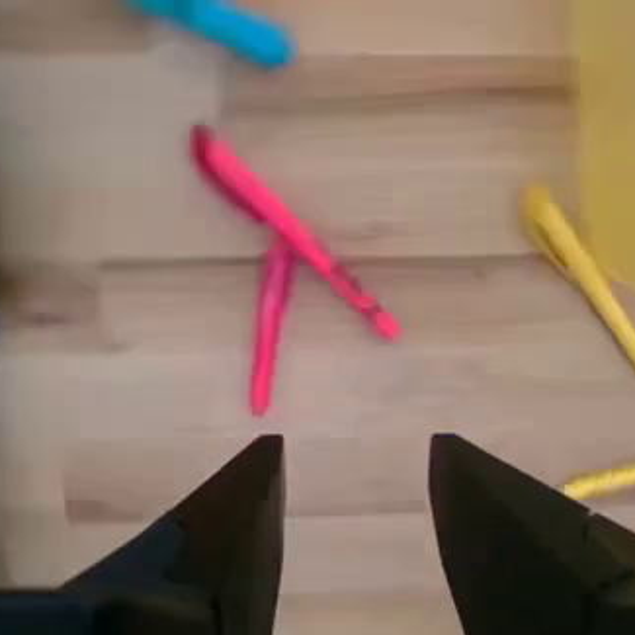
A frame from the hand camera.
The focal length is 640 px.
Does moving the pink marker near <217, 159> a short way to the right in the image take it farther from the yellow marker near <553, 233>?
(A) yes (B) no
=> B
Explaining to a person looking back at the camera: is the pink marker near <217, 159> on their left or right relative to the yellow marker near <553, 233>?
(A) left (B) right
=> B
